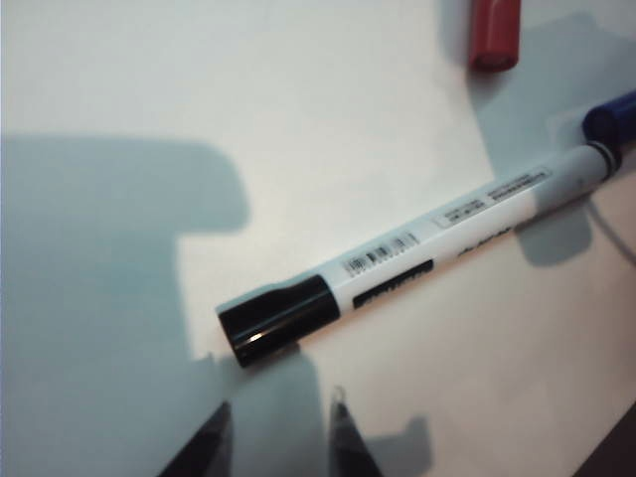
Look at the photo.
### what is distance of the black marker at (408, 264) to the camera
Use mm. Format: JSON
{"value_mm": 133}

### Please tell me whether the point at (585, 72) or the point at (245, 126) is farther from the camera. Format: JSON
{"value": "point at (585, 72)"}

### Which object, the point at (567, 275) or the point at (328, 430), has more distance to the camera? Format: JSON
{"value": "point at (567, 275)"}

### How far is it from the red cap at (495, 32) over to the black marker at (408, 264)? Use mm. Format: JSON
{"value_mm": 79}

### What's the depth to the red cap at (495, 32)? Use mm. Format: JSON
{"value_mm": 143}

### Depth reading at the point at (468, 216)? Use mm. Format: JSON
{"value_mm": 143}

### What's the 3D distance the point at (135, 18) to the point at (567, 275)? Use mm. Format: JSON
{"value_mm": 163}

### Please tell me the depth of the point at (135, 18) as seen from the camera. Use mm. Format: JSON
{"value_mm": 127}

